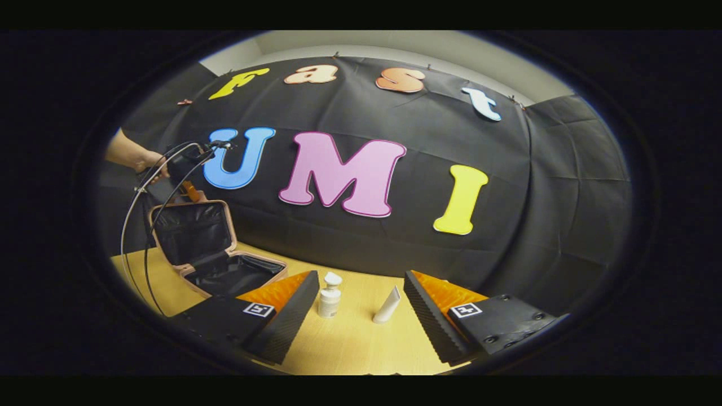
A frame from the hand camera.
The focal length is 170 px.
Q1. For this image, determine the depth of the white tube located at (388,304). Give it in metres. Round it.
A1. I'd estimate 0.35 m.

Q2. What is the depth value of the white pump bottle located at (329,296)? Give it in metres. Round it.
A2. 0.34 m from the camera.

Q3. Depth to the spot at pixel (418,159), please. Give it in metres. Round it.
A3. Depth: 0.49 m.

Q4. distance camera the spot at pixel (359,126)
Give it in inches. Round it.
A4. Its depth is about 18 in.

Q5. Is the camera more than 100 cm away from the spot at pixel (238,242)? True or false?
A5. False

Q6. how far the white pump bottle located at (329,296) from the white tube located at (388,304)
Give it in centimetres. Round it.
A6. Around 14 cm.

